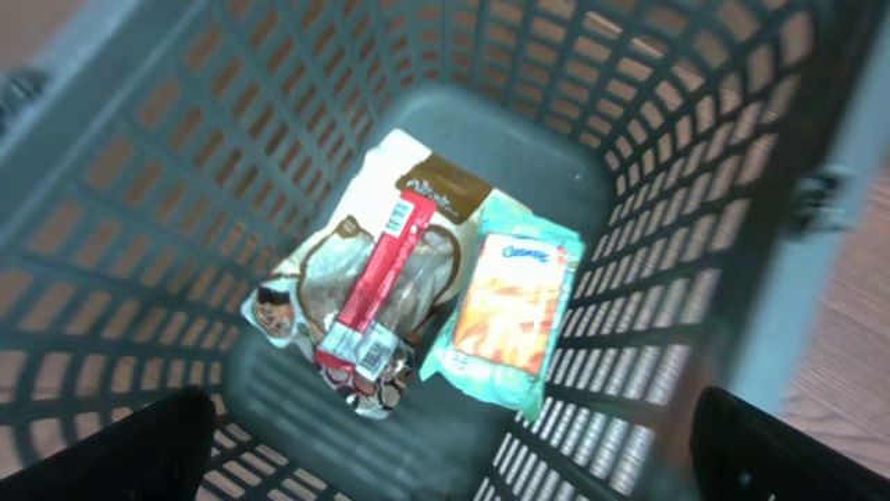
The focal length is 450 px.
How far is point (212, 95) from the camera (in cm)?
24.1
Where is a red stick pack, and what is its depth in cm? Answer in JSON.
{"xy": [374, 284], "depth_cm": 36.4}
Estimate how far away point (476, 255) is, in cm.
28.2
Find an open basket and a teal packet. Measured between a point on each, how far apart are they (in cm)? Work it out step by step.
Open basket: pixel (696, 153), depth ≈ 28.5 cm
Teal packet: pixel (516, 302), depth ≈ 26.5 cm
Gap across the image ≈ 14.9 cm
Depth gap = 28.5 - 26.5 = 2.0 cm
Distance = sqrt(gap across the image^2 + depth gap^2) = sqrt(14.9^2 + 2.0^2) = 15.0 cm
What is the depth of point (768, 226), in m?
0.172
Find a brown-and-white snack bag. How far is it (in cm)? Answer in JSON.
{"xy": [454, 189], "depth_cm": 40.9}
